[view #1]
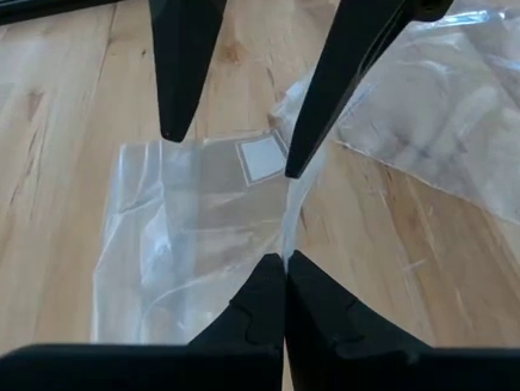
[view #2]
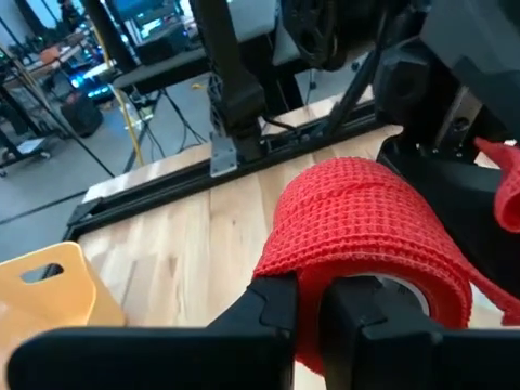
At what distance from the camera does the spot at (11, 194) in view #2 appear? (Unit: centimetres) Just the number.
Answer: 347.1
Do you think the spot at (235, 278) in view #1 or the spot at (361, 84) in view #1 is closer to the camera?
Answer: spot at (235, 278) in view #1
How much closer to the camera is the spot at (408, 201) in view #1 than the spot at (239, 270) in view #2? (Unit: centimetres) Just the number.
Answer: 23.9
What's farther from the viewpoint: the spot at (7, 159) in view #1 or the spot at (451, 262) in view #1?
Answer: spot at (7, 159) in view #1
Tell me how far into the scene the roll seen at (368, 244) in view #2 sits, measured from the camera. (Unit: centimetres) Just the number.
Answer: 8.0
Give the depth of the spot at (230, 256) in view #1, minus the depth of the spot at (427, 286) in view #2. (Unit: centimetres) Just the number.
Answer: 13.8
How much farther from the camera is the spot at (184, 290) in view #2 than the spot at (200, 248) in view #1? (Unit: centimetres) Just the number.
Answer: 24.8
